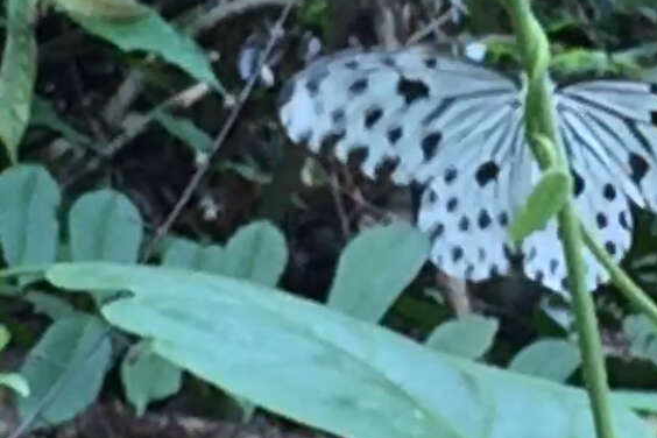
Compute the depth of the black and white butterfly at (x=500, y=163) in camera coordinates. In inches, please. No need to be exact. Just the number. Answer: 28
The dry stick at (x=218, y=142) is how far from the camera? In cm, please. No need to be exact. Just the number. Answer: 80
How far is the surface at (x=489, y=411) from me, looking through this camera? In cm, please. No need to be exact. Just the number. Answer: 43
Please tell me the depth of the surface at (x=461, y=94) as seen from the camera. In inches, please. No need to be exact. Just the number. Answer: 27
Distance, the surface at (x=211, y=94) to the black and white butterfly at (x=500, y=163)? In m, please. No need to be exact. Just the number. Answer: 0.21
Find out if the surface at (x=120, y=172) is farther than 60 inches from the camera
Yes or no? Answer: No.
